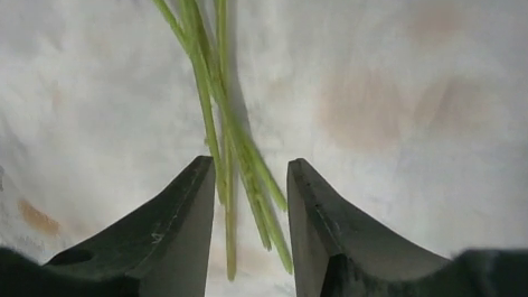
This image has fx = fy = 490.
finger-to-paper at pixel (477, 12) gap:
119 mm
